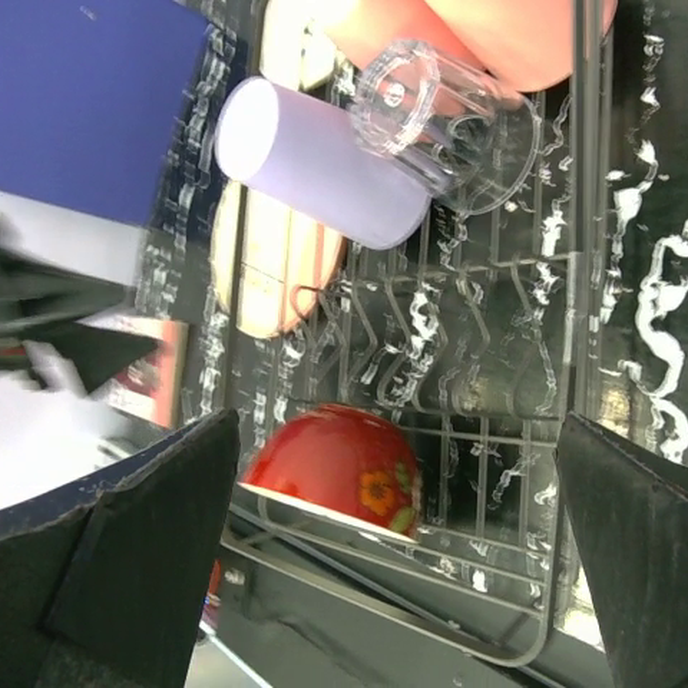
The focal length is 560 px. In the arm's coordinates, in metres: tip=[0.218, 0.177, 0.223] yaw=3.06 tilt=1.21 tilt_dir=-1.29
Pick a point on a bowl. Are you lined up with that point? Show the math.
Bowl: at (340, 465)
Spot straight below the gripper: (664, 440)
Gap right in the picture ≈ -0.138 m
Gap up in the picture ≈ -0.011 m
Picture right, in the arm's axes = (cos(yaw), sin(yaw)) = (cos(3.06), sin(3.06)) = (-0.997, 0.082)
Picture up, in the arm's axes = (-sin(yaw), cos(yaw)) = (-0.082, -0.997)
Move = gap right × picture right + gap up × picture up = -0.138 × (-0.997, 0.082) + (-0.011) × (-0.082, -0.997) = (0.138, 0.000) m
Goal = tip + move = (0.218, 0.177) + (0.138, 0.000) = (0.356, 0.177) m
Distance to move = √(0.138² + 0.000²) = 0.138 m
Lined up (within 0.02 m)? 0.138 ≥ 0.02, so no
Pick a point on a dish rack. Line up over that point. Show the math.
Dish rack: at (457, 333)
Spot straight below the gripper: (664, 440)
Gap right in the picture ≈ -0.133 m
Gap up in the picture ≈ 0.079 m
Picture right, in the arm's axes = (cos(yaw), sin(yaw)) = (cos(3.06), sin(3.06)) = (-0.997, 0.082)
Picture up, in the arm's axes = (-sin(yaw), cos(yaw)) = (-0.082, -0.997)
Move = gap right × picture right + gap up × picture up = -0.133 × (-0.997, 0.082) + 0.079 × (-0.082, -0.997) = (0.126, -0.090) m
Goal = tip + move = (0.218, 0.177) + (0.126, -0.090) = (0.344, 0.087) m
Distance to move = √(0.126² + (-0.090)²) = 0.155 m
Already lined up (within 0.02 m)? 0.155 ≥ 0.02, so no
